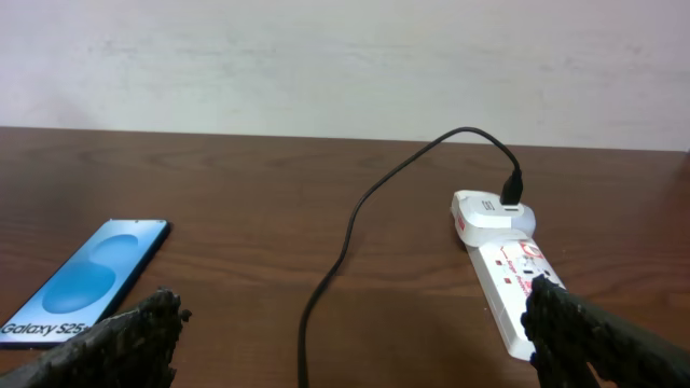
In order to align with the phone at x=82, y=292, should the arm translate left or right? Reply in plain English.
To center on the phone at x=82, y=292, the arm must translate left.
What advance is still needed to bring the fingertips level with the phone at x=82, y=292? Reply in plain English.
Along where the gripper points, the separation between its tips and the phone at x=82, y=292 is 16.3 cm.
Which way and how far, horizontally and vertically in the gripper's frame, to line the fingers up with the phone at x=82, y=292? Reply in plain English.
Aligning the claw with the phone at x=82, y=292 in gripper coordinates takes 22.5 cm left and 13.2 cm down.
